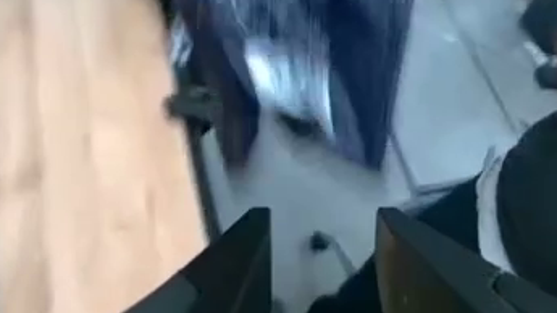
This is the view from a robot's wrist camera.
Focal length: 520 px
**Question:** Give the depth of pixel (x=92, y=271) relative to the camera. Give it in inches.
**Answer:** Roughly 16.3 inches.

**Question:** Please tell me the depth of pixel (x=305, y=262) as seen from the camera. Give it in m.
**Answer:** Roughly 1.730 meters.

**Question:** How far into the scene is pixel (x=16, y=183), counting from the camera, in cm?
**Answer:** Roughly 40.8 centimeters.

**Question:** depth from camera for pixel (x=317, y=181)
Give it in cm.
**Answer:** Roughly 197.7 centimeters.

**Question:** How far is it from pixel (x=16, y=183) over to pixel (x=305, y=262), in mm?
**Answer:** Roughly 1393 millimeters.

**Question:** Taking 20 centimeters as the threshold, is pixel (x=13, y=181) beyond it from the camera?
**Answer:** Yep.

